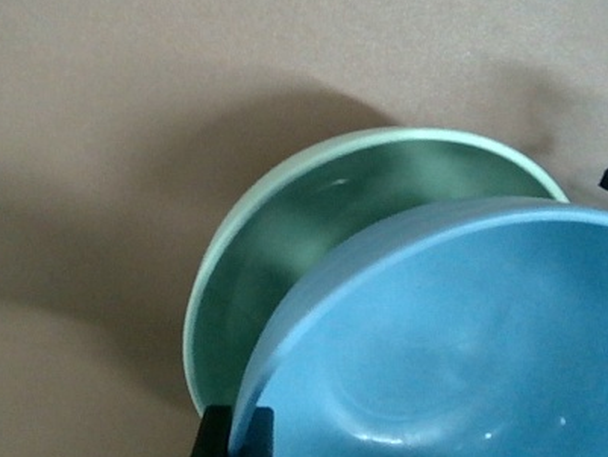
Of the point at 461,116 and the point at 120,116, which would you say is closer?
the point at 120,116

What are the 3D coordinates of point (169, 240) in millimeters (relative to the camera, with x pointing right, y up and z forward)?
(-50, -5, 214)

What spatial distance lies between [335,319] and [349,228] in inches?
1.65

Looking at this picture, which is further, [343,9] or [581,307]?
[343,9]

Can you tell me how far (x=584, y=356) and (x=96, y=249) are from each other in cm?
16.7

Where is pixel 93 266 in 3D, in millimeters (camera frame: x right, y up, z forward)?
(-77, -14, 211)

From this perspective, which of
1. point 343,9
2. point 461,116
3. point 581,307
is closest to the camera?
point 581,307

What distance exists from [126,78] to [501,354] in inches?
6.03

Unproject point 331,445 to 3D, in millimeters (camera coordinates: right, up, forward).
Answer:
(9, -72, 193)

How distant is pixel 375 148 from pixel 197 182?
0.063 m

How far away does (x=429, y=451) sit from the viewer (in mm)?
201

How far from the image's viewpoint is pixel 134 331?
0.225 meters

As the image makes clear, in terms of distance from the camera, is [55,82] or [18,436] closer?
[55,82]

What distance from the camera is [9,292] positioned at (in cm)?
20.8

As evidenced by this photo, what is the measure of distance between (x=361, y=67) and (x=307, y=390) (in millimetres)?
111

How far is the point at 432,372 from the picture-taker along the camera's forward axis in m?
0.200

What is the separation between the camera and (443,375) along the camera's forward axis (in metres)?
0.201

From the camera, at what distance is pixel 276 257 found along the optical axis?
21.6 centimetres

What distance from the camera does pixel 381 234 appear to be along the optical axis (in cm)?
13.8

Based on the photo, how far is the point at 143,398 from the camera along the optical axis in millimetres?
237

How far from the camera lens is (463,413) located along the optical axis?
202 millimetres

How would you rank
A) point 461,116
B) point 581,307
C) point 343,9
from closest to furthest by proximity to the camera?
point 581,307
point 343,9
point 461,116

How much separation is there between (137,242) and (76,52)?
6.8 cm
